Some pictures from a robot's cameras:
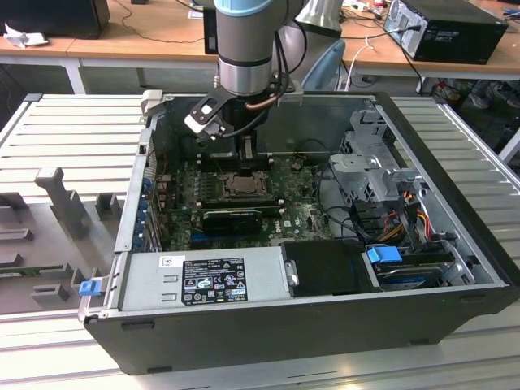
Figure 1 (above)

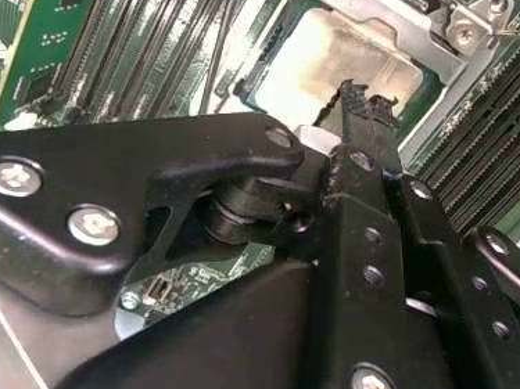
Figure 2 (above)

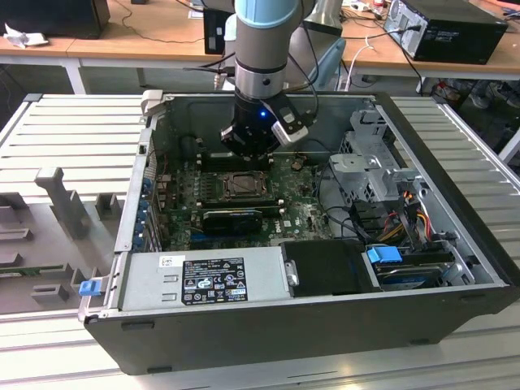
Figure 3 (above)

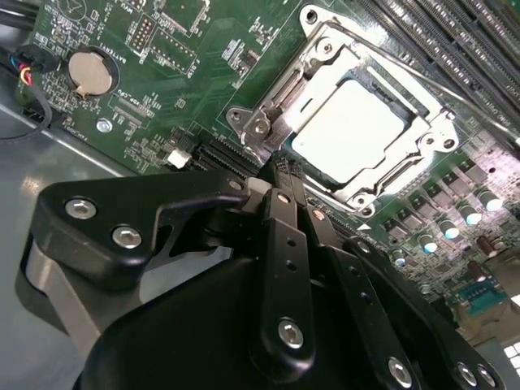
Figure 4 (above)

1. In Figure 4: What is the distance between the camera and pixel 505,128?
around 15.5 cm
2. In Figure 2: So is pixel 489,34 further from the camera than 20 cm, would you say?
nope
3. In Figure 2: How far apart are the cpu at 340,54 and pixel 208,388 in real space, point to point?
around 12.4 cm
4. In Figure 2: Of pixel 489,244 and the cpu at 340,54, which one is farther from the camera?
the cpu at 340,54
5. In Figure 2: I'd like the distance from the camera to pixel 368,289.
around 7.9 cm
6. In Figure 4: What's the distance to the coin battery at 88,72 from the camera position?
around 14.7 cm
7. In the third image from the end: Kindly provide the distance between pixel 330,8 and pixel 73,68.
around 8.4 cm
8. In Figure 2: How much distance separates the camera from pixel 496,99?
around 17.3 cm
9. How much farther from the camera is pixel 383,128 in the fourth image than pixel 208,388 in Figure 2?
9.0 cm
